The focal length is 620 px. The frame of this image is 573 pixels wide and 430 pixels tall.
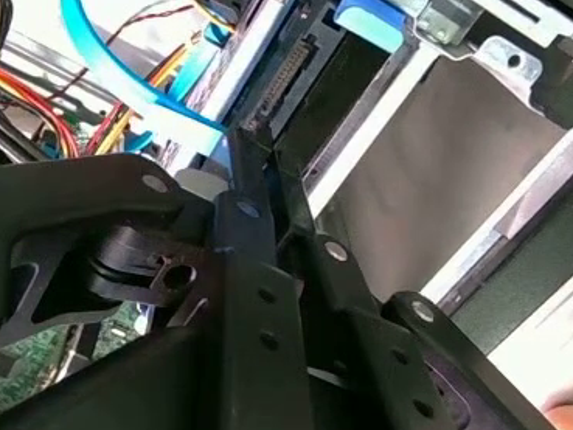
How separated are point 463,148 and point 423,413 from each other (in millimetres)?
164

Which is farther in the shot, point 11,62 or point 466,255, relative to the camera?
point 11,62

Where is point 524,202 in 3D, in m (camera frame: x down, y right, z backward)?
(-0.003, 0.061, -0.168)

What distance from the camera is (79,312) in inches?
4.27

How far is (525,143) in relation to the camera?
0.182 metres

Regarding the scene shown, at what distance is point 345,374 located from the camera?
0.098 m

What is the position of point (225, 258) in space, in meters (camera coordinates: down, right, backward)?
(0.007, -0.010, -0.099)

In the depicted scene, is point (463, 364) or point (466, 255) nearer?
point (463, 364)

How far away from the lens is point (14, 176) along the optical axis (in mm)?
91

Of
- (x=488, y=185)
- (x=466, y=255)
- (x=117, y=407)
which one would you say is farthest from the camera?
(x=488, y=185)

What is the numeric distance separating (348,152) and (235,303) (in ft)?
0.307

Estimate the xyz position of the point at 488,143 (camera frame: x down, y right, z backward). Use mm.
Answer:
(-24, 67, -215)

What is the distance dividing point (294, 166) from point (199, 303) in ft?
0.220

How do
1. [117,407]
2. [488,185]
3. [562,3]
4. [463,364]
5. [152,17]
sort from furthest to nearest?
[152,17]
[488,185]
[562,3]
[463,364]
[117,407]

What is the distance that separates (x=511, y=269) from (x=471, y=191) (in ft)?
0.151

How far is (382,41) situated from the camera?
0.489ft

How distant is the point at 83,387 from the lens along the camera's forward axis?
7.1 cm

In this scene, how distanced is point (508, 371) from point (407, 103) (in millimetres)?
225

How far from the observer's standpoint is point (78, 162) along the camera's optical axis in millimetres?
103

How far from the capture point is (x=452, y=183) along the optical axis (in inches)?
9.12

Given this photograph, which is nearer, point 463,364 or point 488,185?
point 463,364

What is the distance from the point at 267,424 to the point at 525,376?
1.355ft

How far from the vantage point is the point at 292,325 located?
90mm
